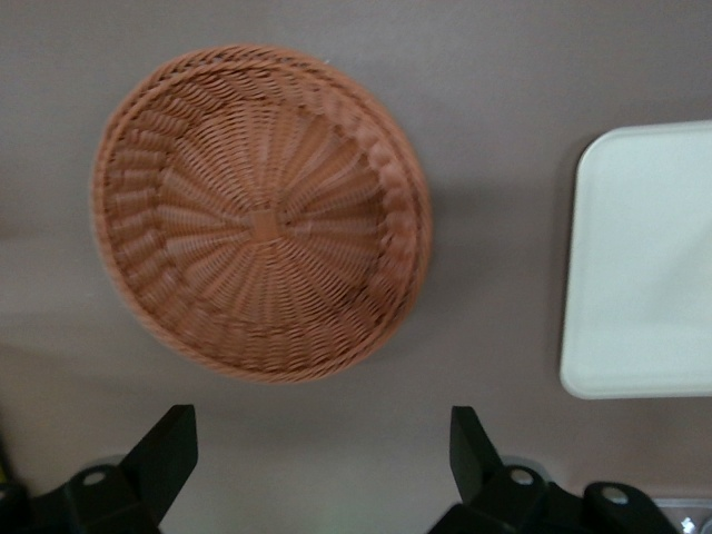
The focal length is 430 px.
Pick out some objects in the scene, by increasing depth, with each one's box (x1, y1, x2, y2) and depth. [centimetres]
- brown wicker basket: [92, 46, 432, 383]; 39.9 cm
- white plastic tray: [561, 121, 712, 398]; 41.8 cm

